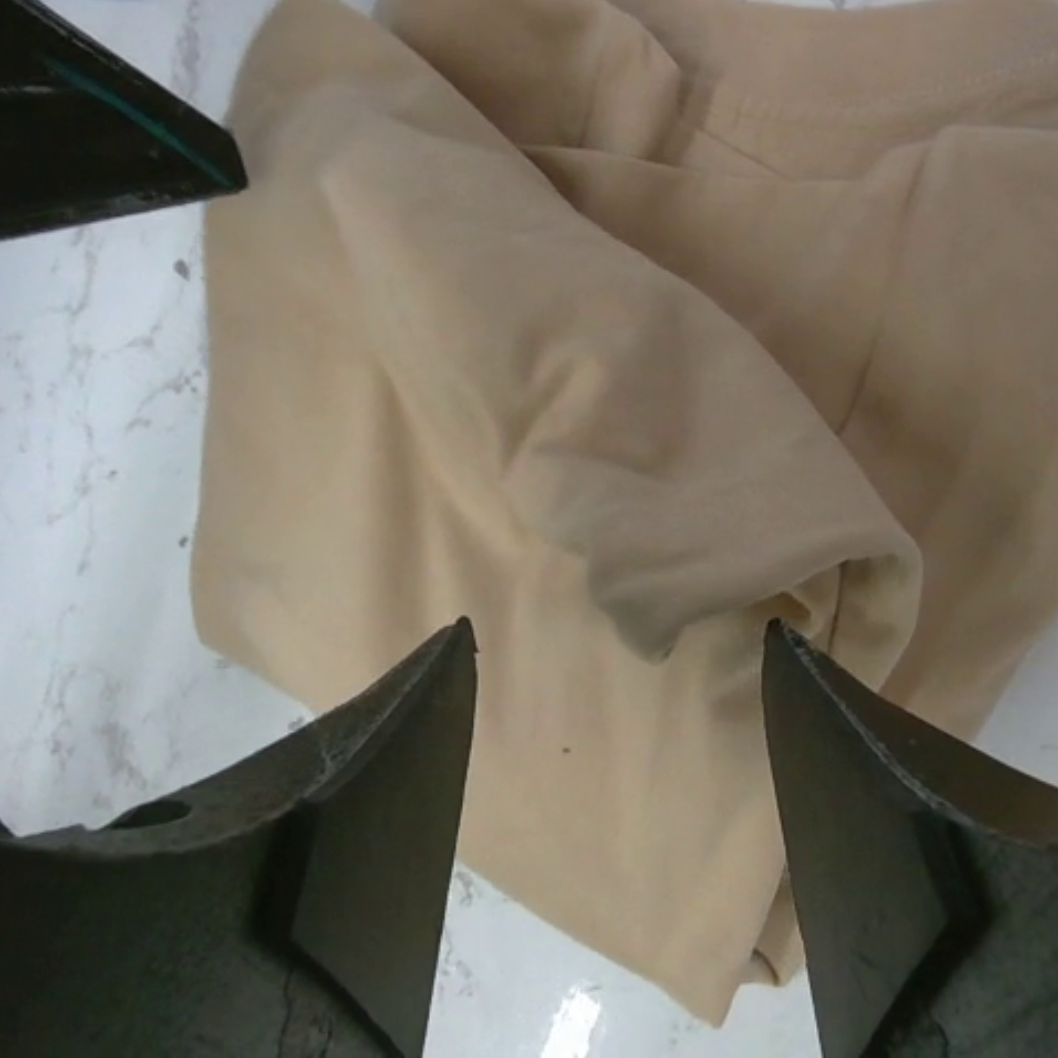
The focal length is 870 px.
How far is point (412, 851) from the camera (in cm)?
10.5
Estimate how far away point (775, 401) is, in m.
0.18
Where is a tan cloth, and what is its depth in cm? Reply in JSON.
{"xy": [616, 310], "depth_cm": 17.6}
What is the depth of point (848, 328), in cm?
21.8
